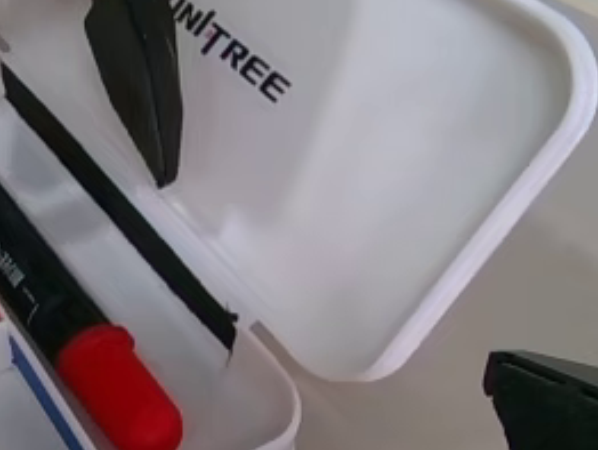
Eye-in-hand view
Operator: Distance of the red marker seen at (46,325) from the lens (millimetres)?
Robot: about 212mm
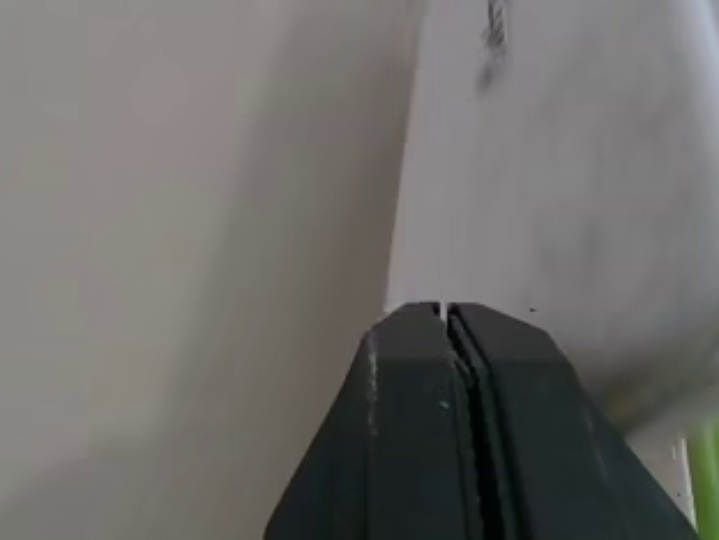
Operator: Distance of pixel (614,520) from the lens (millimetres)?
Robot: about 64mm
